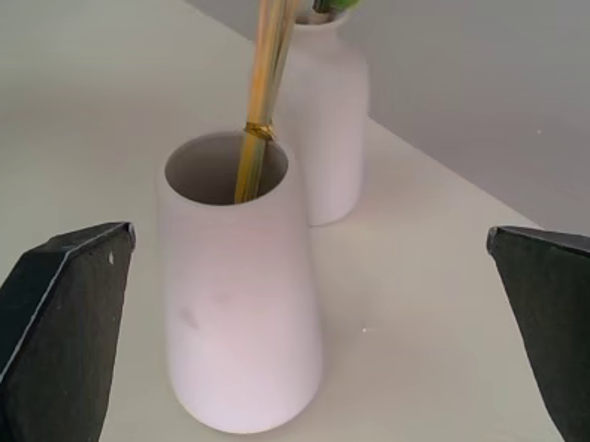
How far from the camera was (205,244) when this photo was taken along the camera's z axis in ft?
0.721

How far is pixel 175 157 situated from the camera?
23.6cm

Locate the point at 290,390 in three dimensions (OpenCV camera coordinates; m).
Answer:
(-0.002, 0.078, 0.278)

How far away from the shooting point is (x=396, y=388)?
30.8cm

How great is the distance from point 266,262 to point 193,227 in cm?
3.2

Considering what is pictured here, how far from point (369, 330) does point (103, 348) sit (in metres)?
0.259

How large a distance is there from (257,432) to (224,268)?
102mm

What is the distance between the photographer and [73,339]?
75mm

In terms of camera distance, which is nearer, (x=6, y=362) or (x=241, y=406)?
(x=6, y=362)

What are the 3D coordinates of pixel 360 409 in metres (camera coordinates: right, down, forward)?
(0.032, 0.092, 0.299)

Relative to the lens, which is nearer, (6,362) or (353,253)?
(6,362)

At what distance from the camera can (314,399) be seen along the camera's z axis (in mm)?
302

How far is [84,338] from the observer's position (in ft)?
0.259

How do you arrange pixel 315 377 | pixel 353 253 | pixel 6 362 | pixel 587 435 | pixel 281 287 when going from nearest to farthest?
pixel 6 362 < pixel 587 435 < pixel 281 287 < pixel 315 377 < pixel 353 253

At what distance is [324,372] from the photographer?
0.314m

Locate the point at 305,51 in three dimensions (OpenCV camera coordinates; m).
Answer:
(0.006, -0.094, 0.326)

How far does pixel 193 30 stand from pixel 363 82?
1.118 feet

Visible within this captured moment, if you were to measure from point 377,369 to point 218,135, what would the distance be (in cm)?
15.2

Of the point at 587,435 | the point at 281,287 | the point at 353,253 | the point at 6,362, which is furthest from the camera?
the point at 353,253

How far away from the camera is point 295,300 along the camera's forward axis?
0.823 feet

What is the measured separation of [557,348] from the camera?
0.288ft

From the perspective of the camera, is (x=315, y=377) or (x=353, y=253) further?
(x=353, y=253)

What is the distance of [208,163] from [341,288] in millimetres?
141
